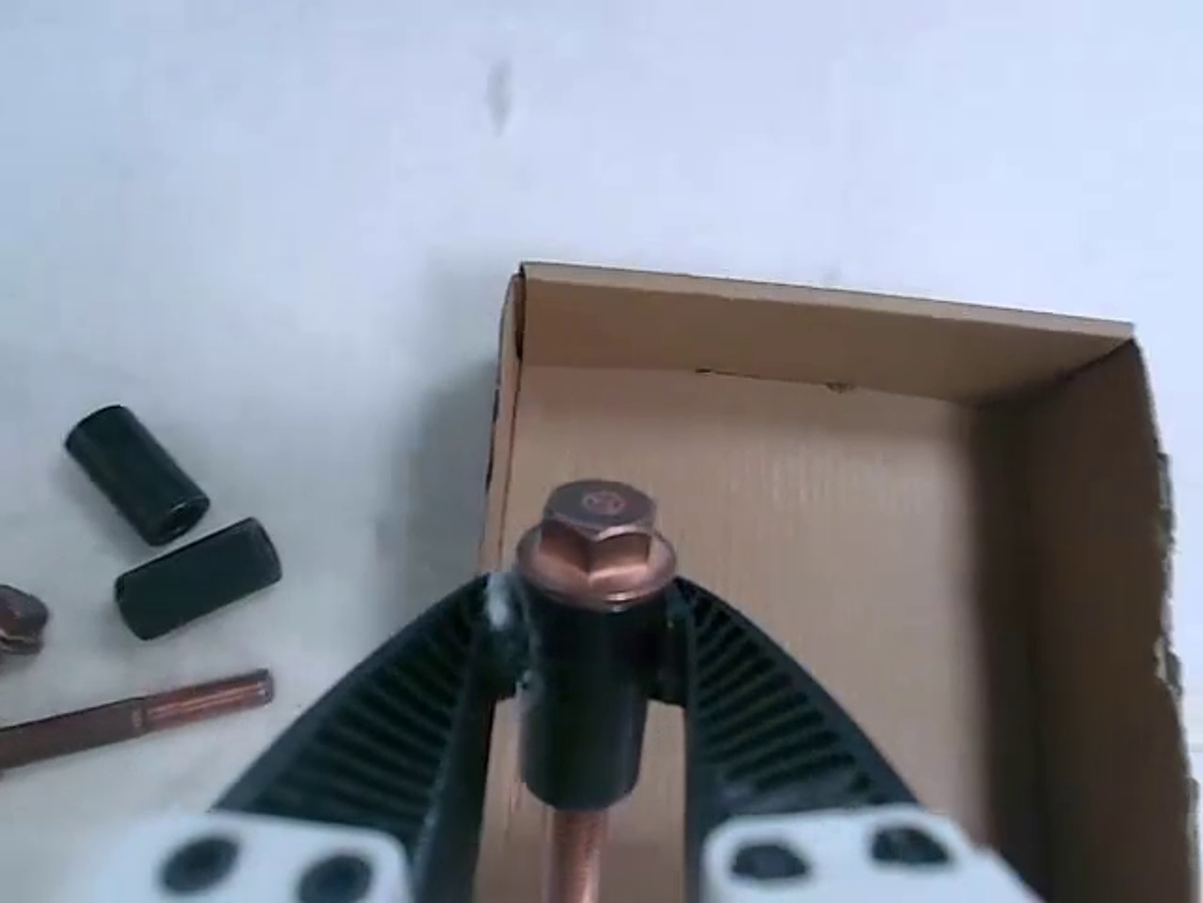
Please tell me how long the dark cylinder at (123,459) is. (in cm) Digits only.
3.7
